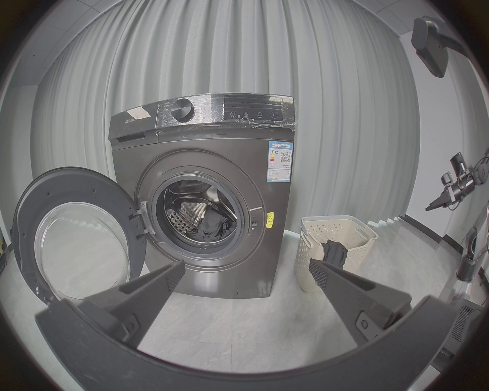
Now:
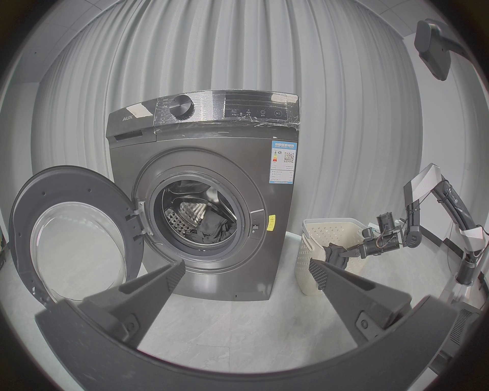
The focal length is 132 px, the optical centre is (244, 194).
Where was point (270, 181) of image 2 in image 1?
[268, 180]
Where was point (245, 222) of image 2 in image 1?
[244, 220]
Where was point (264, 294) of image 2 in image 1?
[264, 291]
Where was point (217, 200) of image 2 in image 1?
[217, 199]
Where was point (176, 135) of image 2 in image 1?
[178, 137]
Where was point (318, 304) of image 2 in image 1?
[318, 301]
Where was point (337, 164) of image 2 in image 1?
[335, 163]
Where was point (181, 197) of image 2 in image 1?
[182, 198]
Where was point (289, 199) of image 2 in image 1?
[287, 196]
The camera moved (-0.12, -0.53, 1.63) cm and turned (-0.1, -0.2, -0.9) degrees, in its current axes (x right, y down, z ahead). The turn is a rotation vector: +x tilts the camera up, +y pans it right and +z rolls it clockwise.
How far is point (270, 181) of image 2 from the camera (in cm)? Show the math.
Same point in image 1: (268, 180)
Lens distortion: small
Without the rotation = (268, 180) rotated by (0.1, 0.2, 0.9) degrees = (269, 180)
Disparity in x = 269 − 270 = -1 px, too small to triangulate
Depth by eye ≈ 34.6 cm
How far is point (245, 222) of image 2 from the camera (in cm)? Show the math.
Same point in image 1: (244, 220)
Lens distortion: small
Without the rotation = (244, 220) rotated by (0.1, 0.2, 0.9) degrees = (244, 220)
Disparity in y = 220 − 222 = -2 px, too small to triangulate
Depth by eye ≈ 39.7 cm
